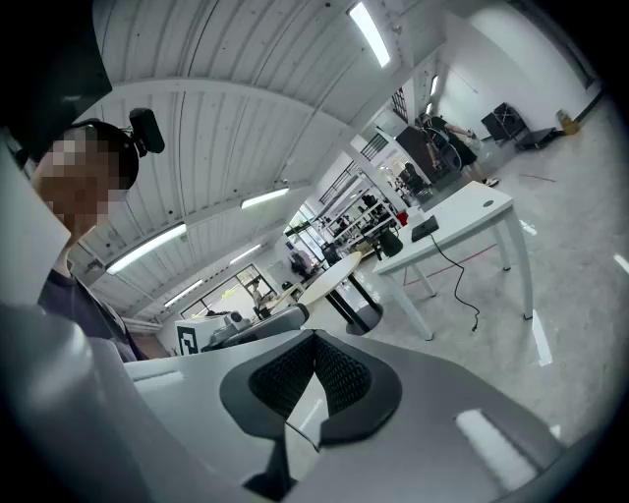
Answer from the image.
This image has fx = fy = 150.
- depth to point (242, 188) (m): 2.45
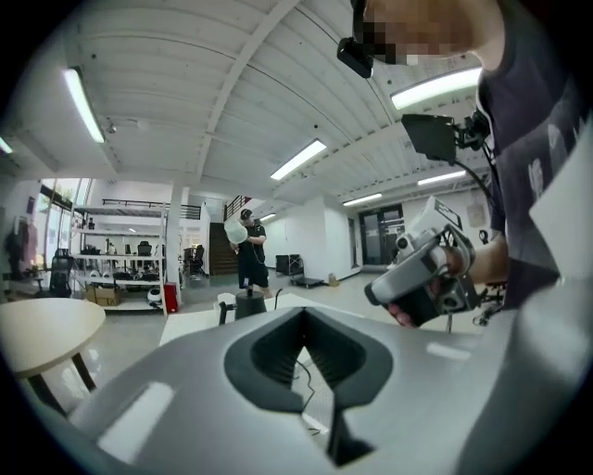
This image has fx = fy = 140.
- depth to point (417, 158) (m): 2.22
